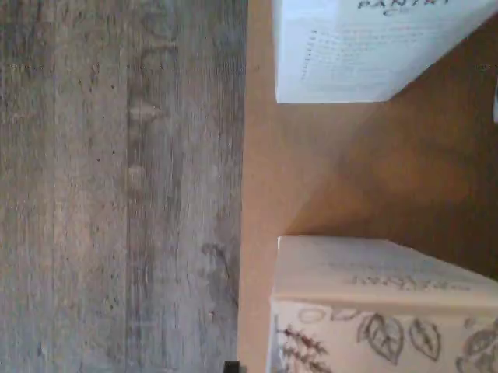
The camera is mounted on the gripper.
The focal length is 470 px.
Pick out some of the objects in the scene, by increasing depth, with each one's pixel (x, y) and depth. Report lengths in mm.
beige box with leaf drawings: [339, 305]; 97 mm
white box: [326, 50]; 168 mm

